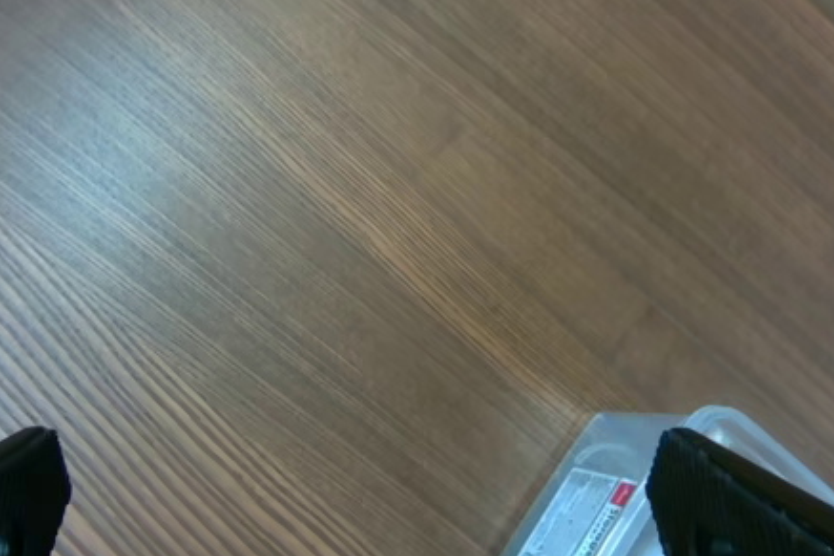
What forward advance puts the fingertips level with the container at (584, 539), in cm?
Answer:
12.1 cm
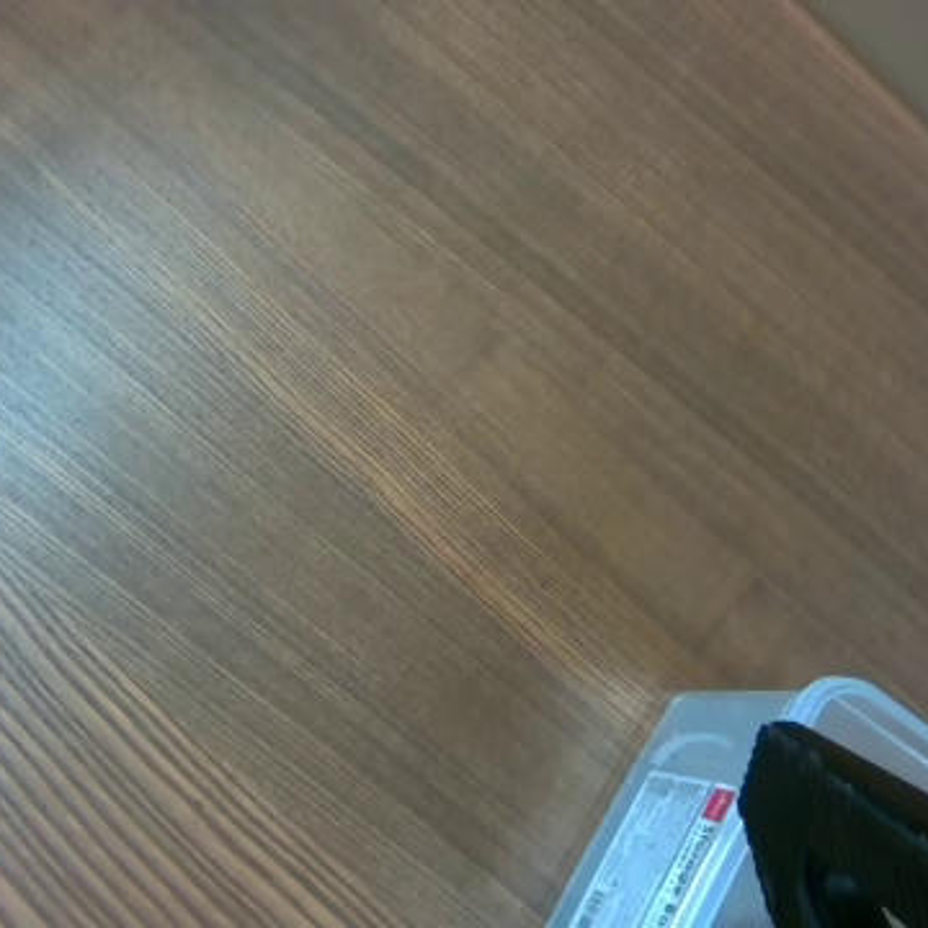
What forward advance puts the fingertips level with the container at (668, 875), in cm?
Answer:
12.2 cm
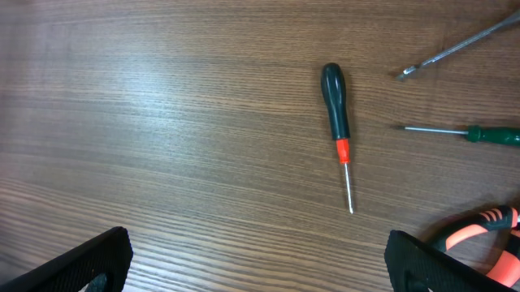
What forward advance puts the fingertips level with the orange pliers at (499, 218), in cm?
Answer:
10.6 cm
